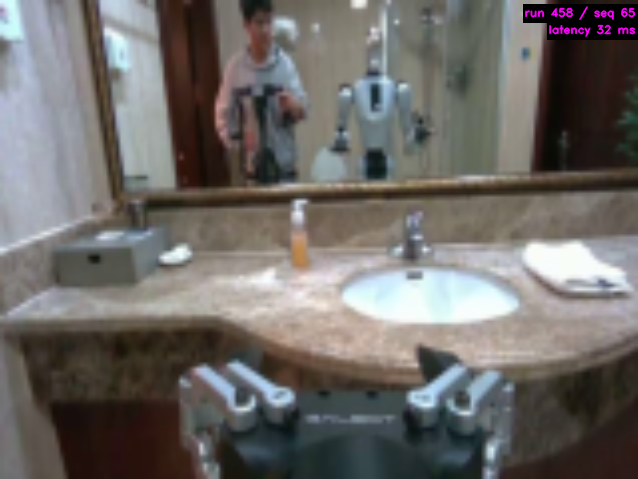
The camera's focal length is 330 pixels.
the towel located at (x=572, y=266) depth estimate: 61.8cm
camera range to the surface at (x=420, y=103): 239.3cm
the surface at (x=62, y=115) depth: 80.3cm
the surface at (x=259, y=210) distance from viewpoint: 85.6cm
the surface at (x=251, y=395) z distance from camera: 11.4cm
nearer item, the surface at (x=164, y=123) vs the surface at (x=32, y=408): the surface at (x=32, y=408)
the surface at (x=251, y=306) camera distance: 62.2cm
